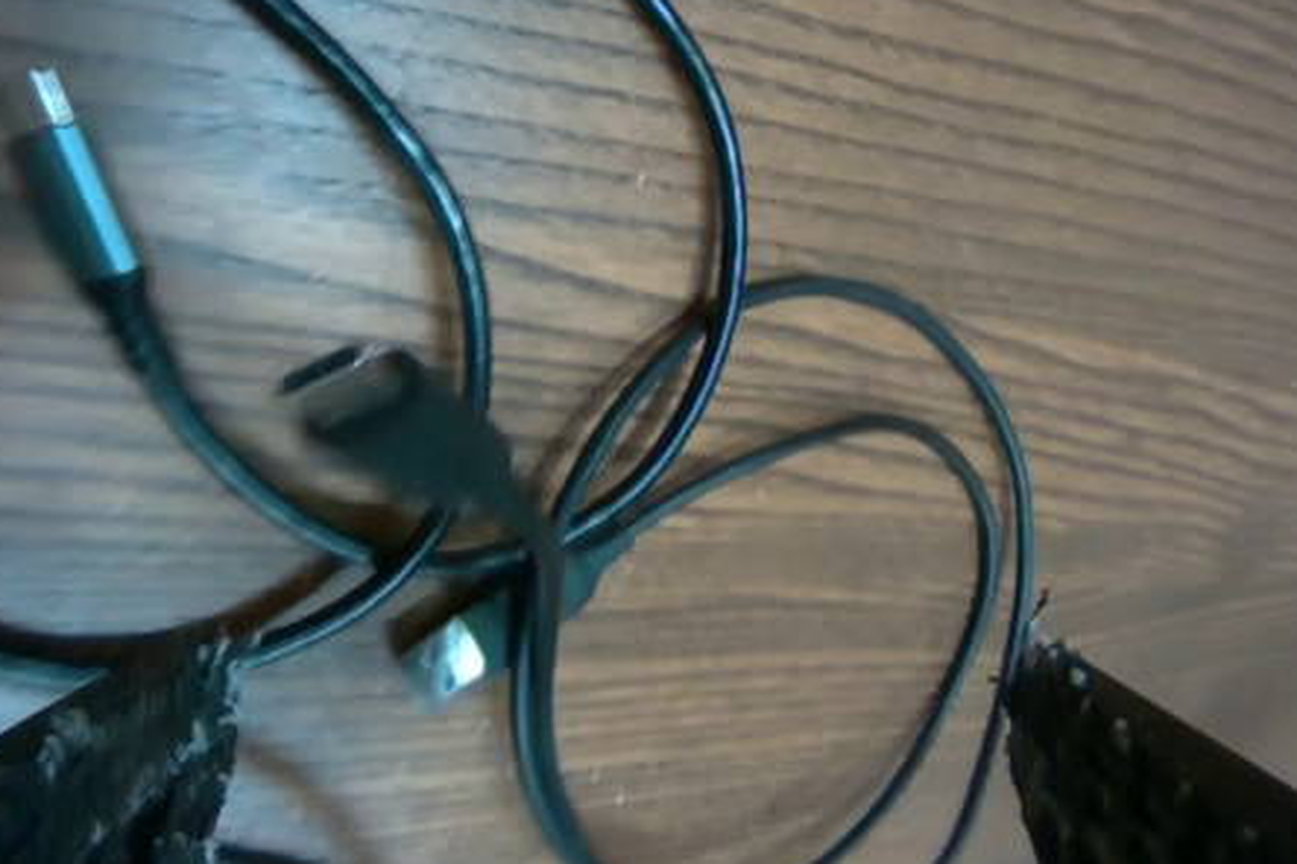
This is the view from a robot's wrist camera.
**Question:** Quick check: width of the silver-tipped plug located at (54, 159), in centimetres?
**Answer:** 1.1 centimetres.

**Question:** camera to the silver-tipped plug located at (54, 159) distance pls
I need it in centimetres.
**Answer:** 12.8 centimetres.

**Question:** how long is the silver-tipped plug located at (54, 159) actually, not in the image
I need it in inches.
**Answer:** 1.1 inches.

